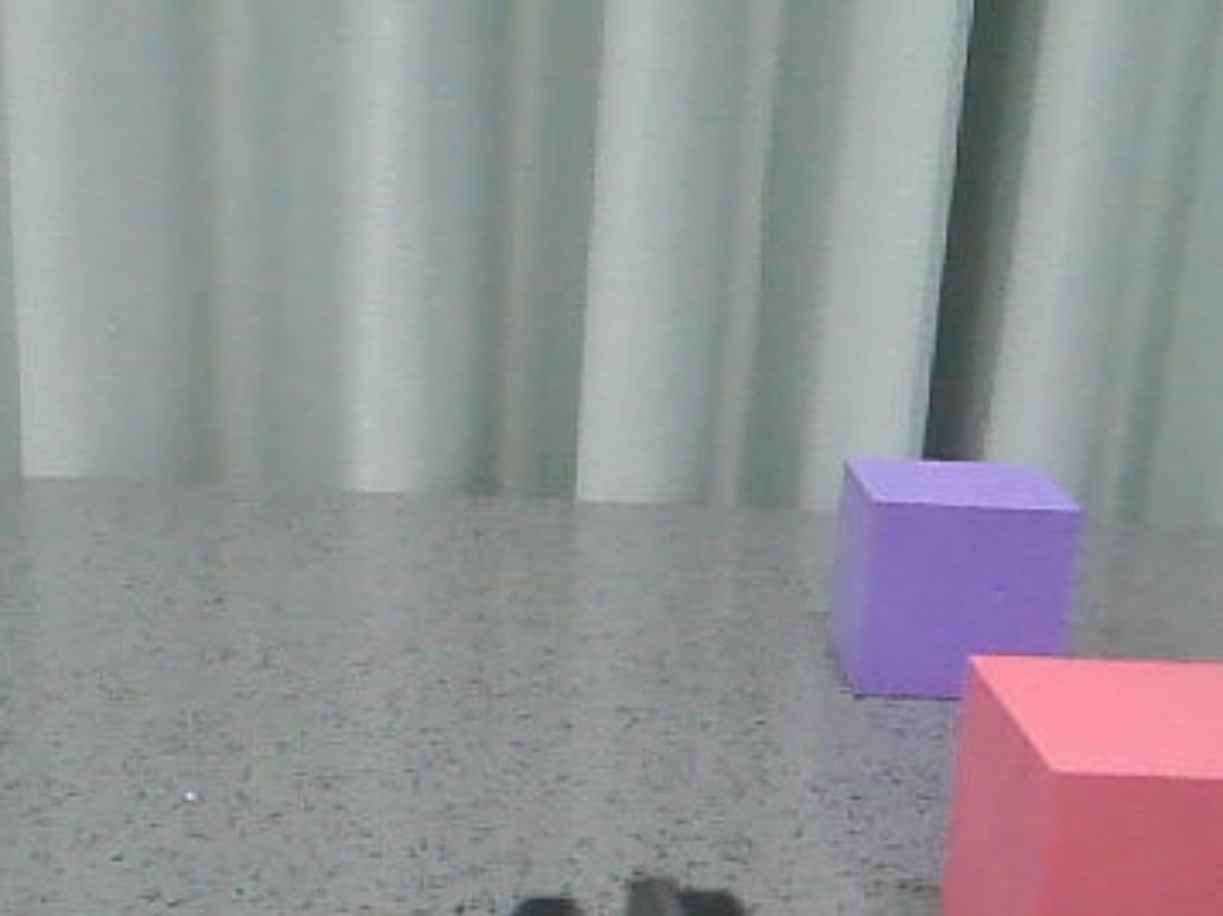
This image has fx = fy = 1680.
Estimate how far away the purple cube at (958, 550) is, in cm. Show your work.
Actual size ≈ 7.2 cm
Edges: (952, 693), (962, 461)
Size in pixels = √((962 − 952)² + (693 − 461)²) = 232 px
Distance from the camera = focal length × actual size ÷ size in pixels = 1680 × 7.2 ÷ 232 = 52.1 cm
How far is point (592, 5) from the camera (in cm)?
64.6
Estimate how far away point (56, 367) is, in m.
0.67
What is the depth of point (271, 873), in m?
0.37
